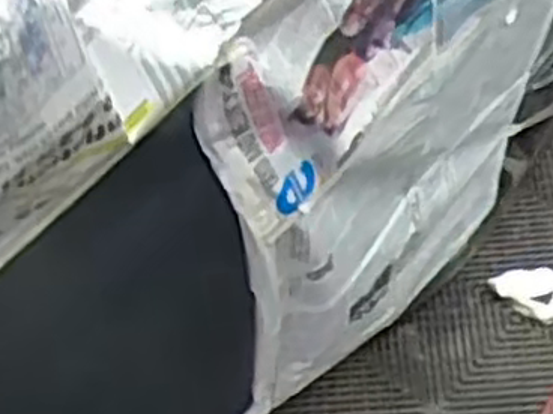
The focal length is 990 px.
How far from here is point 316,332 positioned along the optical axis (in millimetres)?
1168

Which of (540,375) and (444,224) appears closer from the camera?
(444,224)

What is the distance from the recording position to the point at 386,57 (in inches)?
35.07

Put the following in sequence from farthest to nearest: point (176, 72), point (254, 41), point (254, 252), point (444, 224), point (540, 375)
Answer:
1. point (540, 375)
2. point (444, 224)
3. point (254, 252)
4. point (254, 41)
5. point (176, 72)

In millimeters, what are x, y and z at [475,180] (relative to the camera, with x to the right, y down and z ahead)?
(285, -38, 1414)

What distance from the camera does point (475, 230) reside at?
1.522 meters

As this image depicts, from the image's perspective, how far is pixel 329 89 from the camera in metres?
0.850

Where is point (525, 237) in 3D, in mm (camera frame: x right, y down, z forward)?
(402, 50, 1589)

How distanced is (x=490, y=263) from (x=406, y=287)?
243mm

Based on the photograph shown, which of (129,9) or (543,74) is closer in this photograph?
(129,9)

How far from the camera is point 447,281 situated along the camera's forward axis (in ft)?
5.077

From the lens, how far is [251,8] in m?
0.691

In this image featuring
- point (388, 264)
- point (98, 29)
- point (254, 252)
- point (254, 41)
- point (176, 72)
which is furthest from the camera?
point (388, 264)

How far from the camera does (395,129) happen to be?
1005 millimetres

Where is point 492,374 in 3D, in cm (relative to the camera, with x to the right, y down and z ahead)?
(33.6, 26.1, 153.3)

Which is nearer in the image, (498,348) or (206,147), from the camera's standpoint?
(206,147)

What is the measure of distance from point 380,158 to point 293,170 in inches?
6.87

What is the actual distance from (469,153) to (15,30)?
917 mm

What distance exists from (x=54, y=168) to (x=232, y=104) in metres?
0.213

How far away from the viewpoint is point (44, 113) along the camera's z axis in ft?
1.729

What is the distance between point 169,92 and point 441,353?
100.3 cm

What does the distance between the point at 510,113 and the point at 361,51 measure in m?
0.558

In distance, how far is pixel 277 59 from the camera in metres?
0.773
